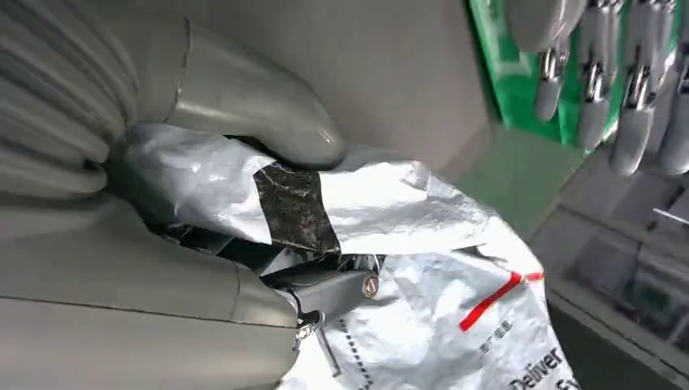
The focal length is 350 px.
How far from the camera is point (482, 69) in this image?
1.203 ft

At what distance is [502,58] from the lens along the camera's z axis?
0.358 metres

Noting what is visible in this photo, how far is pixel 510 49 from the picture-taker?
350mm
